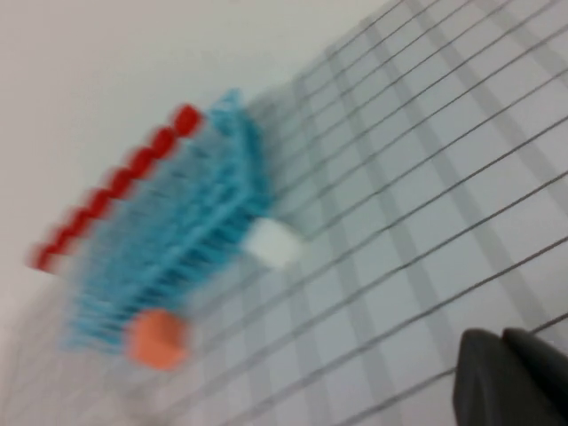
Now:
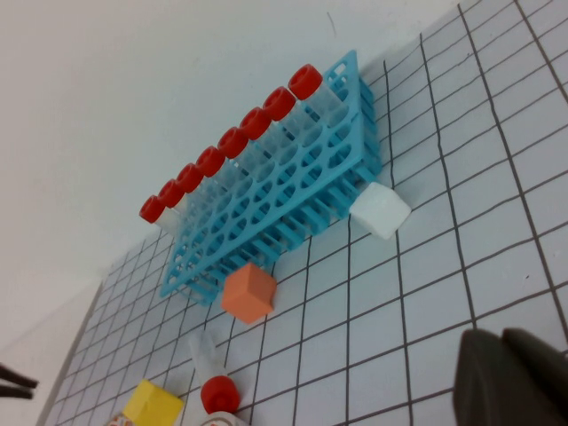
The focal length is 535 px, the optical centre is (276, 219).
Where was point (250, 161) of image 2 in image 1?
[139, 200]
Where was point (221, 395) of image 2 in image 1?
out of view
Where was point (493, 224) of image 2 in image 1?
[371, 251]
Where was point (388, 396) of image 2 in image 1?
out of view
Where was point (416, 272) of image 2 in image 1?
[308, 301]
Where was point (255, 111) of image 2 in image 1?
[142, 152]
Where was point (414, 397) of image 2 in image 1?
out of view
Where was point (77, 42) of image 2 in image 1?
out of view
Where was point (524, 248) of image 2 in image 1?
[399, 272]
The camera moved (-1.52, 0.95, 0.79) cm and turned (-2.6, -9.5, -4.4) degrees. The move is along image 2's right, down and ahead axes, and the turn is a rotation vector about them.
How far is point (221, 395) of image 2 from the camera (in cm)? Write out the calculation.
Same point in image 1: out of view, so can't triangulate
Estimated depth ≈ 43.0 cm
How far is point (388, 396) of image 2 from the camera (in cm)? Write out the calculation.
Same point in image 1: out of view, so can't triangulate
Estimated depth ≈ 34.0 cm
